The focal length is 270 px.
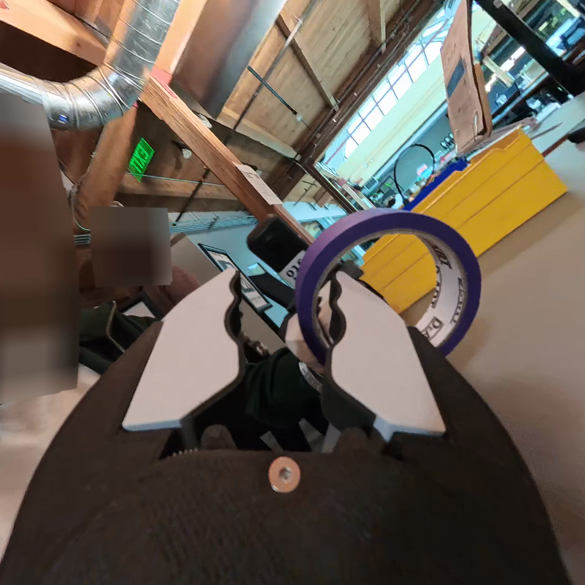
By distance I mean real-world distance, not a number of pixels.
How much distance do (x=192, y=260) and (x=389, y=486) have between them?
482.7cm

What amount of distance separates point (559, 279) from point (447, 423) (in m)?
0.248

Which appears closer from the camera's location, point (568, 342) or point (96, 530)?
point (96, 530)

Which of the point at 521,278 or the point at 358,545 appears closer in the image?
the point at 358,545

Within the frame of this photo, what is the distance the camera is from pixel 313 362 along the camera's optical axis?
162 mm

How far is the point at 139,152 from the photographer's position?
2.553m

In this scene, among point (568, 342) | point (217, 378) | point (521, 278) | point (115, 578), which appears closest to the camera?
point (115, 578)

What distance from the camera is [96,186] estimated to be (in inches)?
97.93

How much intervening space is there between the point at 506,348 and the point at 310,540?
0.232 meters

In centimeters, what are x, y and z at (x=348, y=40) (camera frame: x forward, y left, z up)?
(439.2, -88.8, 414.0)

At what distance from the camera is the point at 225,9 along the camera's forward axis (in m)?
1.919

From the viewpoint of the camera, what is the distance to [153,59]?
1.706 m

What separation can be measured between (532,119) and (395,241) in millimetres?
990

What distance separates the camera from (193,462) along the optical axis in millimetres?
52

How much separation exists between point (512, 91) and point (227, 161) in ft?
15.084

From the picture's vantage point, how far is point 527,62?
4047mm

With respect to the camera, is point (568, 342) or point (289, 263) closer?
point (568, 342)

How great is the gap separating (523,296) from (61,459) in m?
0.320

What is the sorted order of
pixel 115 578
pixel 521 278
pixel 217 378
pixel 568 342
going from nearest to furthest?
1. pixel 115 578
2. pixel 217 378
3. pixel 568 342
4. pixel 521 278

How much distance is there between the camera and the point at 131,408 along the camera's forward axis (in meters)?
0.065

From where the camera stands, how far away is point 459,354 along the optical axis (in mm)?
248

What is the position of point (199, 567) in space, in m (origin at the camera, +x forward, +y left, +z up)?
(0.040, 0.014, -0.041)

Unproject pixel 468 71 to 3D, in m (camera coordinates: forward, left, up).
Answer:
(0.914, -0.589, 0.743)
